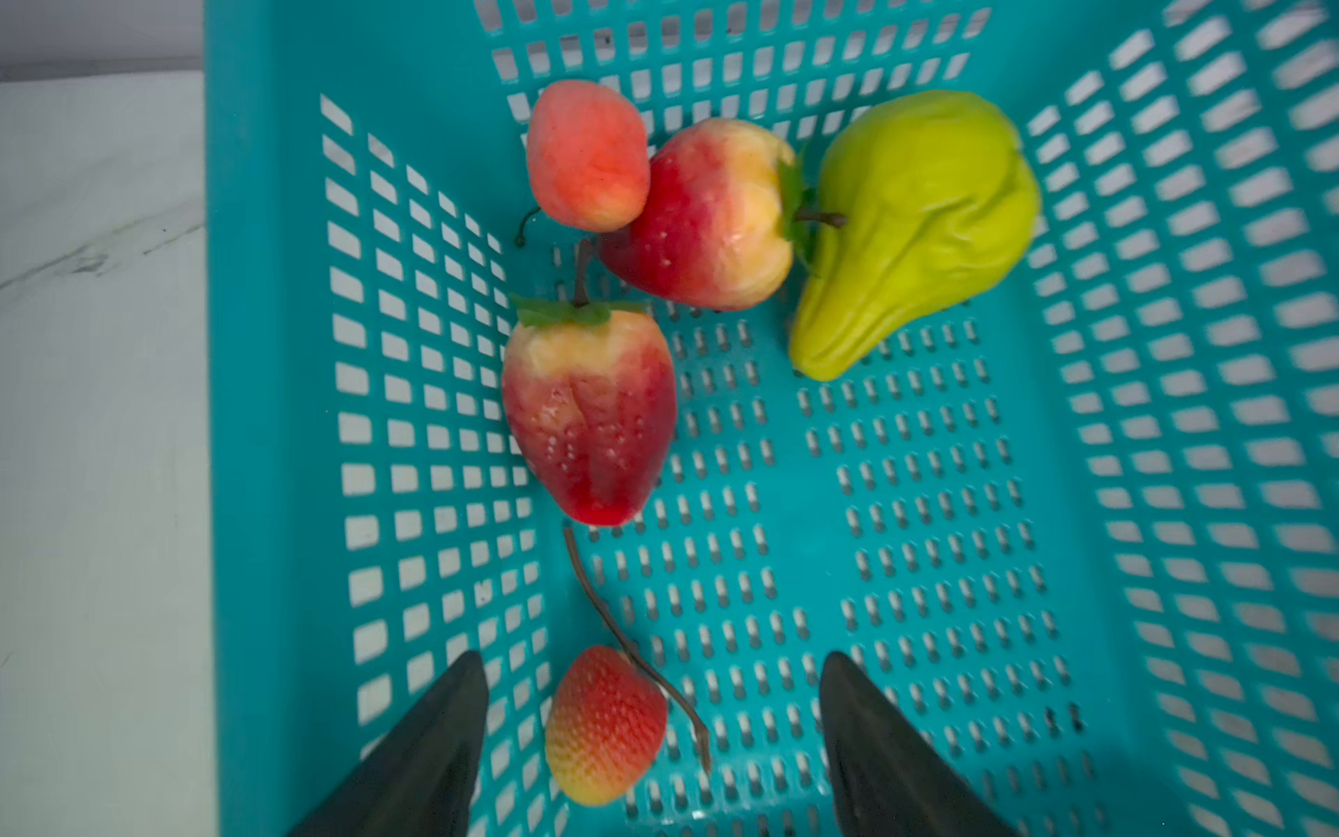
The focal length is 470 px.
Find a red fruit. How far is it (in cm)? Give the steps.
Pixel: (611, 710)
Edge pixels: (555, 695), (649, 767)
Apparent size = √((649 − 555)² + (767 − 695)²) = 118 px
Physical size ≈ 3.6 cm
Distance from the camera = focal length × physical size ÷ apparent size = 470 × 3.6 ÷ 118 = 14.3 cm
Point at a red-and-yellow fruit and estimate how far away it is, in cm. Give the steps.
Pixel: (704, 251)
Edge pixels: (651, 175), (790, 268)
Apparent size = √((790 − 651)² + (268 − 175)²) = 167 px
Physical size ≈ 5.4 cm
Distance from the camera = focal length × physical size ÷ apparent size = 470 × 5.4 ÷ 167 = 15.2 cm
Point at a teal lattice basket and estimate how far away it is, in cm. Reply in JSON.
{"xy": [1039, 515], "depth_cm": 17.3}
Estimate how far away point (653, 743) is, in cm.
15.1
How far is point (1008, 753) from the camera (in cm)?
16.5
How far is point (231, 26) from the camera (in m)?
0.10
